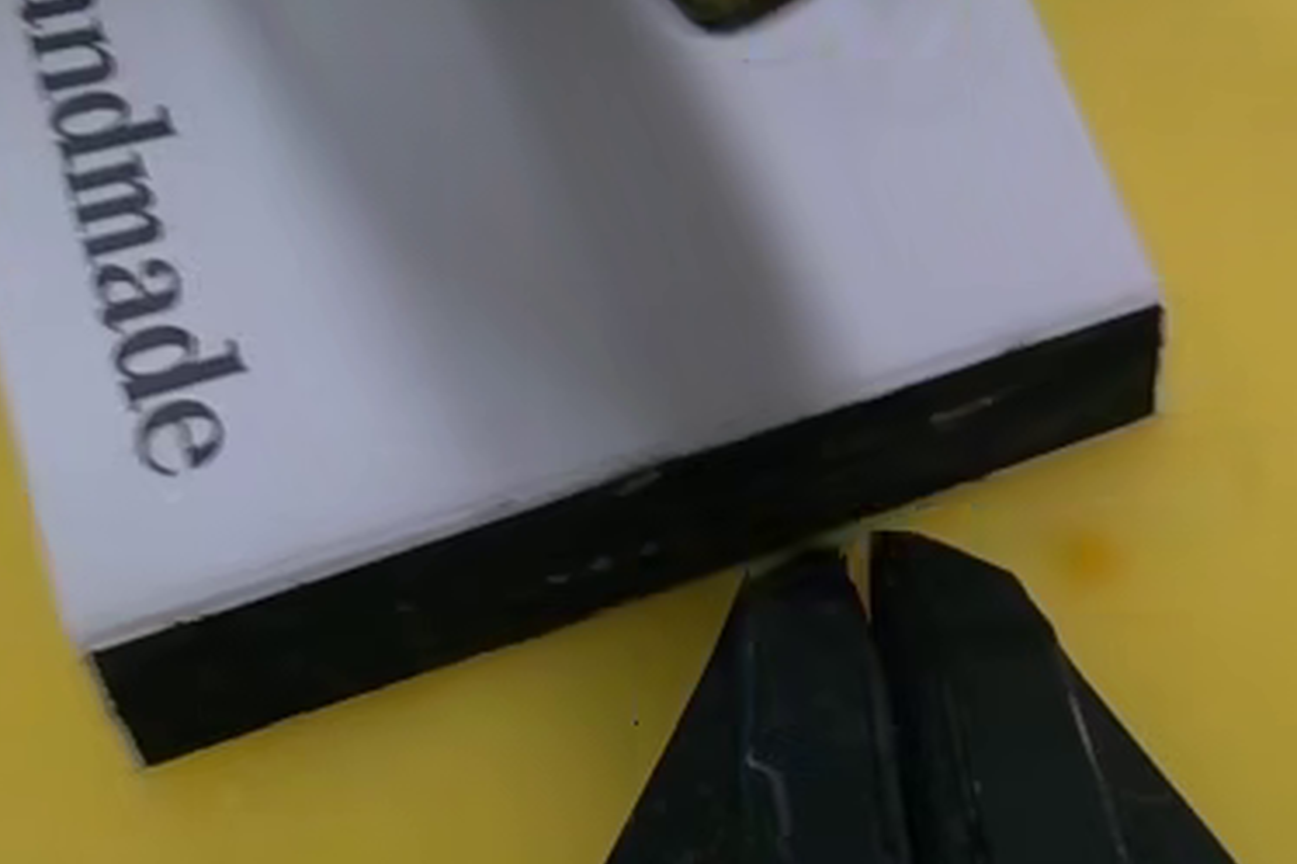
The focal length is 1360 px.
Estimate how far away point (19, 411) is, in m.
0.089
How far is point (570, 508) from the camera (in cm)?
9.3
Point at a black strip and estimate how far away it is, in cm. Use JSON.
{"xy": [275, 657], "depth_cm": 9.0}
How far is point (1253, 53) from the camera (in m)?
0.136
